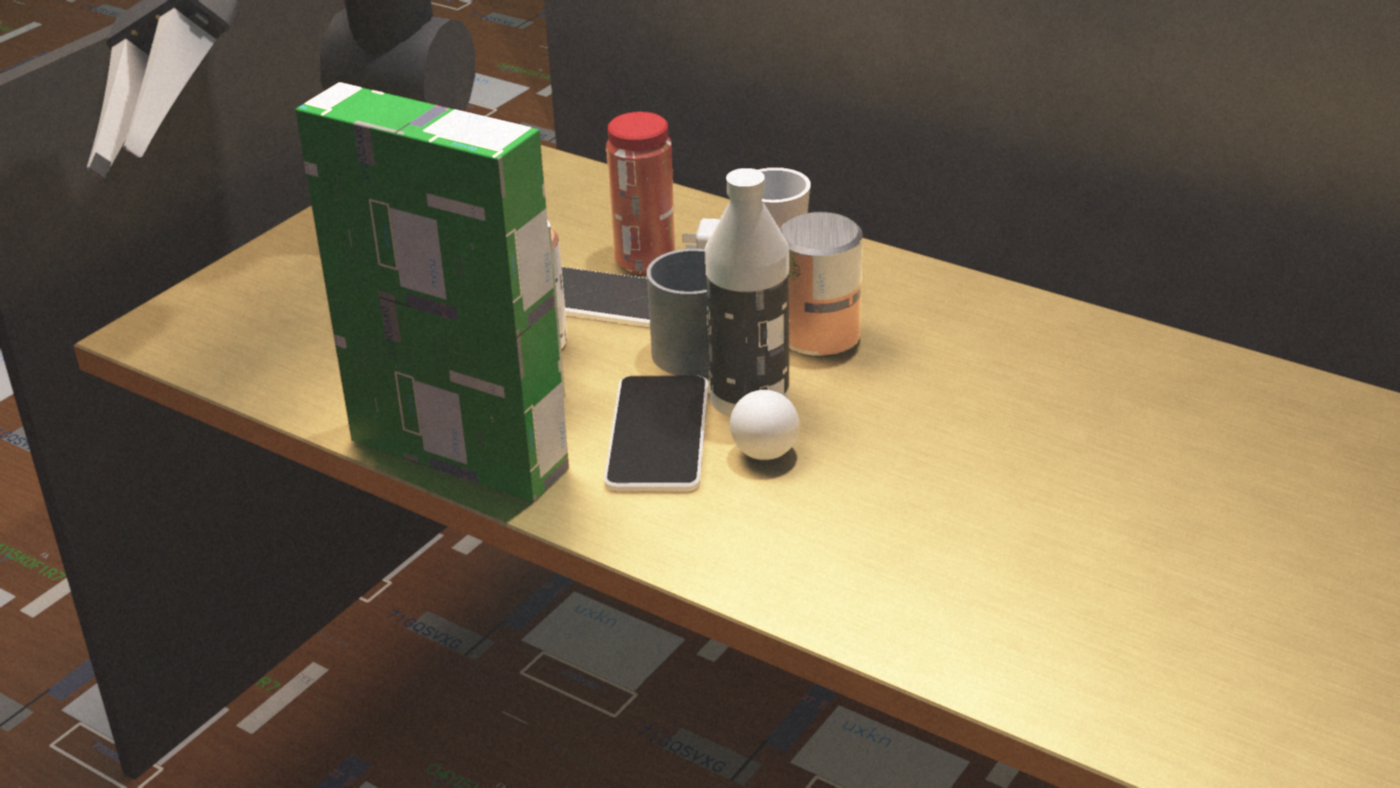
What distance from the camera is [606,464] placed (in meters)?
1.51

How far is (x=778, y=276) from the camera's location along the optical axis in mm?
1504

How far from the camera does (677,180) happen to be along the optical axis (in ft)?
7.16

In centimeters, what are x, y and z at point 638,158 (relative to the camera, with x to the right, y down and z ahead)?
(-5.7, -21.7, 170.5)

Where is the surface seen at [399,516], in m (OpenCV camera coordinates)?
(-0.381, 0.155, 2.348)

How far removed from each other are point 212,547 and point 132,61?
2.484 ft

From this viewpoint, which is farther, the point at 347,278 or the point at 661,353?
the point at 661,353

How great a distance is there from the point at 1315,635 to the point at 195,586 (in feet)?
4.10

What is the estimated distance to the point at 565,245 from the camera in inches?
72.09

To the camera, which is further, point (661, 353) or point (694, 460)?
point (661, 353)

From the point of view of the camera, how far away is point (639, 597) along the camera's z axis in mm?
1411

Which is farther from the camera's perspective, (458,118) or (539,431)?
(539,431)

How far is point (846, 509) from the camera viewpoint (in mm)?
1465

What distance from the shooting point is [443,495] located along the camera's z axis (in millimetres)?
1497

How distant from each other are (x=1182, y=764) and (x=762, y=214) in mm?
541

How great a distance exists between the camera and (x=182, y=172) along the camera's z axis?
187.1 centimetres

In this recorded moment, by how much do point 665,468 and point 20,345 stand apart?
0.68m
